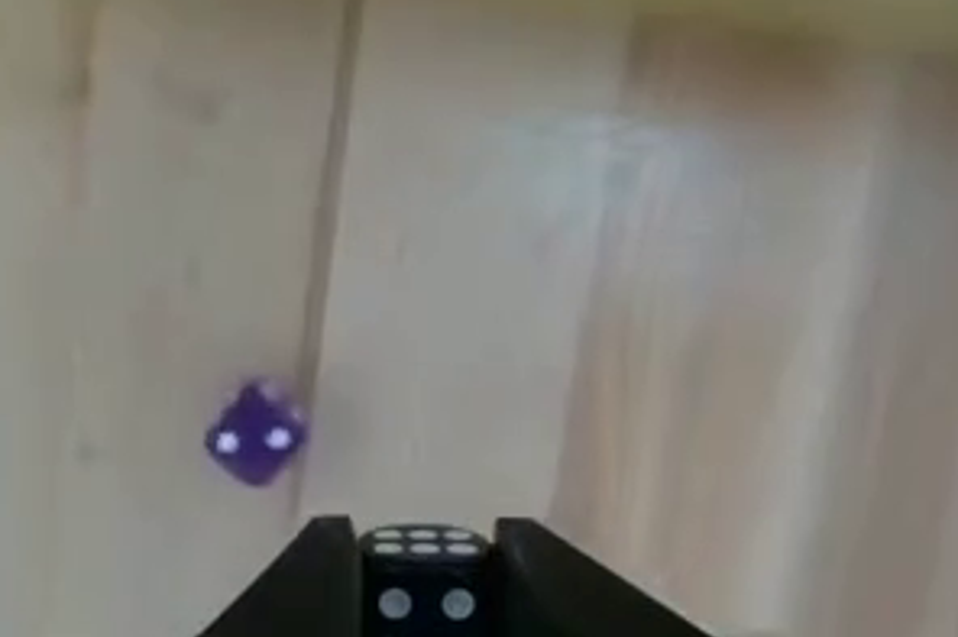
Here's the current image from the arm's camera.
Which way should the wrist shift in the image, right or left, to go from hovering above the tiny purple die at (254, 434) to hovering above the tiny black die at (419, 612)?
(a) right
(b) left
(a)

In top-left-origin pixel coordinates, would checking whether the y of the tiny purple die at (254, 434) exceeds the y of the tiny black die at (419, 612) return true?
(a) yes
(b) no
(b)

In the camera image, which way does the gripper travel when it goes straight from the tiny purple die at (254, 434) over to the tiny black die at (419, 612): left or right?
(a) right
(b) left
(a)

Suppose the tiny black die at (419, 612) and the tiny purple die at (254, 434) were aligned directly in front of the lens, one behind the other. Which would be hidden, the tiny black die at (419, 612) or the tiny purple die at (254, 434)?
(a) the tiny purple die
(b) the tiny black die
(a)

